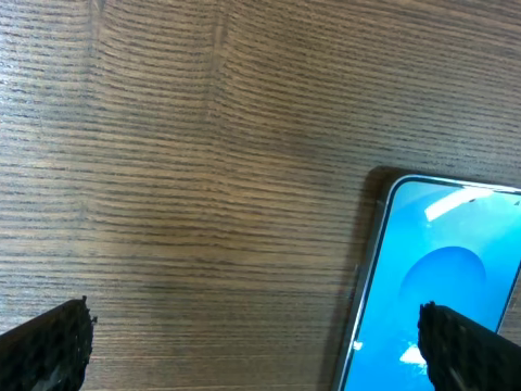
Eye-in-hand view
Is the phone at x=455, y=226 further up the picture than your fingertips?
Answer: Yes
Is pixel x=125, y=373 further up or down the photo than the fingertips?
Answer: Down
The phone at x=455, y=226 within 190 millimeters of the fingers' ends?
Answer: Yes
